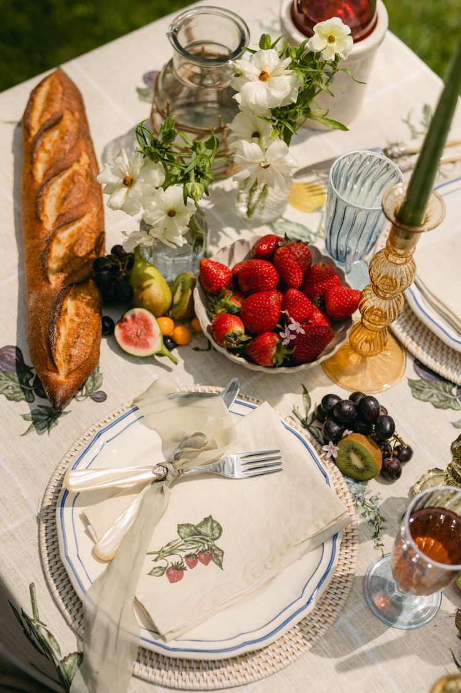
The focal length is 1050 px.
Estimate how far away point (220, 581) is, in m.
0.945
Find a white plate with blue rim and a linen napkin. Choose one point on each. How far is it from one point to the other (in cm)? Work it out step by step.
White plate with blue rim: pixel (228, 621), depth ≈ 92.9 cm
Linen napkin: pixel (230, 529), depth ≈ 97.3 cm
Offset in the image plane ≈ 7.4 cm
Depth offset = 97.3 − 92.9 = 4.4 cm
Total distance = √(offset in the image plane² + depth offset²) = √(7.4² + 4.4²) = 8.6 cm
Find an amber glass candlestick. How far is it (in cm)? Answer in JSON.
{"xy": [382, 303], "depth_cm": 104.7}
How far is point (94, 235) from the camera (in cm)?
115.8
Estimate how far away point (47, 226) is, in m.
1.153
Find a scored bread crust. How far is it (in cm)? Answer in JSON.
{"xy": [59, 236], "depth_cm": 114.3}
